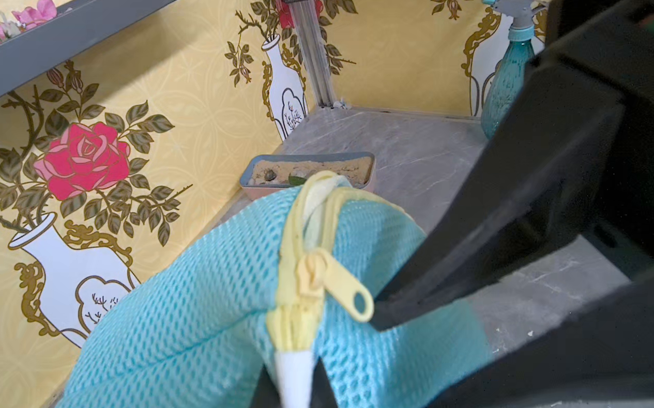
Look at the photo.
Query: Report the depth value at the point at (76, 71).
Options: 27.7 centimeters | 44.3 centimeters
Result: 44.3 centimeters
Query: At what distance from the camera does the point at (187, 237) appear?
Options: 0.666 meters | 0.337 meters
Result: 0.666 meters
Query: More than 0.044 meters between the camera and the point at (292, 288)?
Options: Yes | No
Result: Yes
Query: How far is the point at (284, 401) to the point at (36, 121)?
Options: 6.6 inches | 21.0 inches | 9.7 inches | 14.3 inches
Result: 21.0 inches
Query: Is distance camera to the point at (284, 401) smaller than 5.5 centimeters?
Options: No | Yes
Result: No
